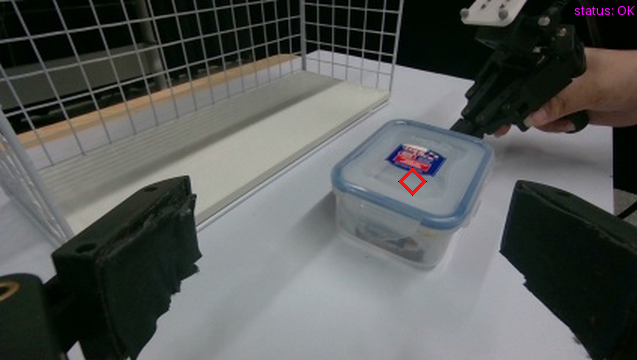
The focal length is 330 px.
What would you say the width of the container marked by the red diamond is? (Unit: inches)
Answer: about 3.7 inches
